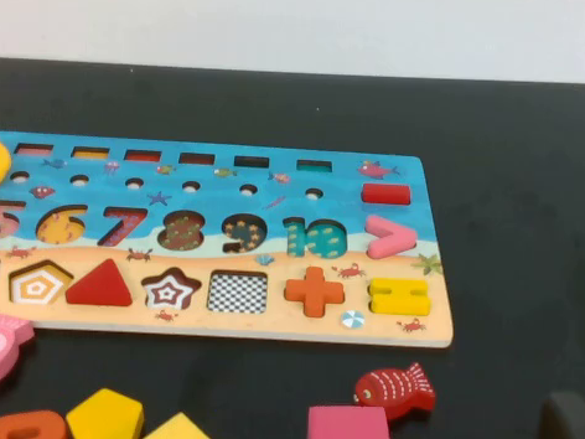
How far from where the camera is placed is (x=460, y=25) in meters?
0.66

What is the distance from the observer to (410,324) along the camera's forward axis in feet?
1.45

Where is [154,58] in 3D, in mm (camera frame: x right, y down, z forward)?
(-122, -142, 666)

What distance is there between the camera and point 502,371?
16.65 inches

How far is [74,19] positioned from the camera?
64.0 centimetres

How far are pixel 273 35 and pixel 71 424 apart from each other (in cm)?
40.5

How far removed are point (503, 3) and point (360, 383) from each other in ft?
1.31

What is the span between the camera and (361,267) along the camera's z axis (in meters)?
0.48

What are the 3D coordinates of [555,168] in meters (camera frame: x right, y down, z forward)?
(0.204, -0.040, 0.587)

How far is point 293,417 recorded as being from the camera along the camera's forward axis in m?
0.39

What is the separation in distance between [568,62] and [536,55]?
0.03 meters

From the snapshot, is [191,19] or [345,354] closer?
[345,354]

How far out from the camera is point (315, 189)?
21.15 inches

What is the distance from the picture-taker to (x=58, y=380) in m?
0.39

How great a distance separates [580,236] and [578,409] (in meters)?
0.45

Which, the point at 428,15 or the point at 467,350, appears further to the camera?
the point at 428,15

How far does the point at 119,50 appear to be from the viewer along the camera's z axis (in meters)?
0.66

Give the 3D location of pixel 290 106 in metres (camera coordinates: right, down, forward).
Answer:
(-0.002, -0.095, 0.629)

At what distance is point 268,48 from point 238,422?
0.38 meters

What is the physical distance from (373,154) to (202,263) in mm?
179

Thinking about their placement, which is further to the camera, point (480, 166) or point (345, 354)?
point (480, 166)
